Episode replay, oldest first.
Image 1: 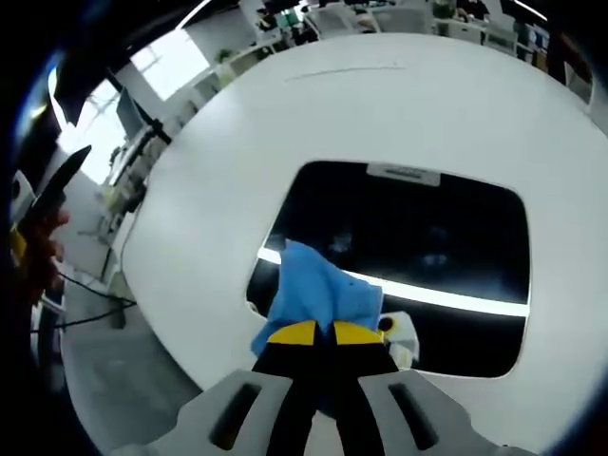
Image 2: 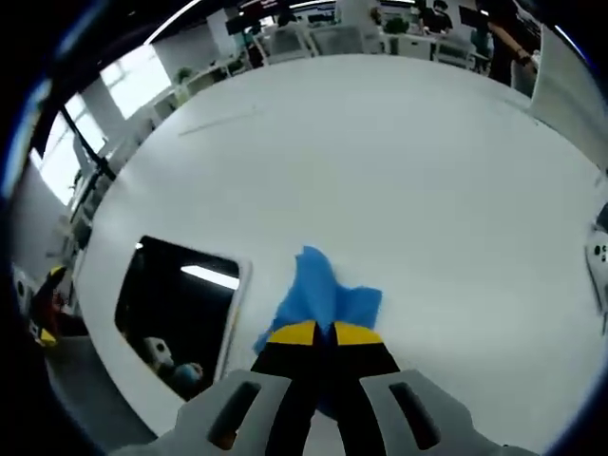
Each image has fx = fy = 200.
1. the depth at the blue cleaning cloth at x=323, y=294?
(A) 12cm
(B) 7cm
(A) 12cm
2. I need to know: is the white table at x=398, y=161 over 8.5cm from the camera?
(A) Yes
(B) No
(A) Yes
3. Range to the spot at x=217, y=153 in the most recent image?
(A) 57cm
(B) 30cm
(B) 30cm
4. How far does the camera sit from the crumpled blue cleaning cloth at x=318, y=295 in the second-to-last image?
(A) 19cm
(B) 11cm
(B) 11cm
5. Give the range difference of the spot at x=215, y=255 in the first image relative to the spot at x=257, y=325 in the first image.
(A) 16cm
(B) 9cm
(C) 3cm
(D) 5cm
(D) 5cm
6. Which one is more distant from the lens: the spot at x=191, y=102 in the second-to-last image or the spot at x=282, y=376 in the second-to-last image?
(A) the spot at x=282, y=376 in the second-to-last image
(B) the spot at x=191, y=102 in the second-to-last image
(B) the spot at x=191, y=102 in the second-to-last image
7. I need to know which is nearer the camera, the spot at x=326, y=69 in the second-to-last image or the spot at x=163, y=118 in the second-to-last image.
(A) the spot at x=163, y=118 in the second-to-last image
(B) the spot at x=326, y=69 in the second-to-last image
(B) the spot at x=326, y=69 in the second-to-last image
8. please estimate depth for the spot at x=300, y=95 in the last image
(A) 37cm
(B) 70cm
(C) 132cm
(A) 37cm
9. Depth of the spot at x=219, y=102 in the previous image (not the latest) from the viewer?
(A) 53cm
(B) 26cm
(A) 53cm
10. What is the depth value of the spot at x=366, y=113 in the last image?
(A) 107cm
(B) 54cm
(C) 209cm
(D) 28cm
(D) 28cm
